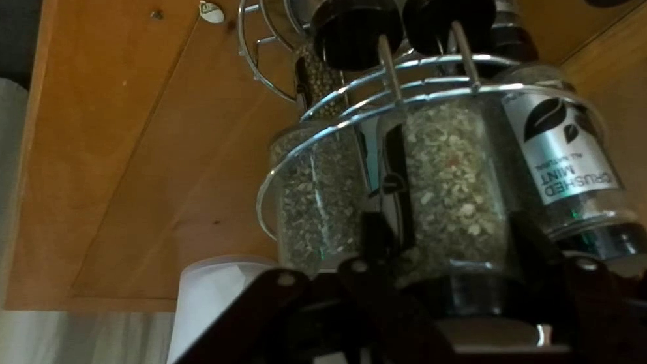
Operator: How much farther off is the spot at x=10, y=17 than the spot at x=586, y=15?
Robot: 0.917m.
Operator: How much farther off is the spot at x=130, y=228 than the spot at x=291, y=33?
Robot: 0.237m.
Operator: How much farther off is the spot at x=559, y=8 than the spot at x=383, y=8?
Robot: 0.150m.
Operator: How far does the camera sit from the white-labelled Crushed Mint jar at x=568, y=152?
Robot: 0.173m.
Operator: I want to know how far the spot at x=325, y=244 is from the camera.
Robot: 0.194m.
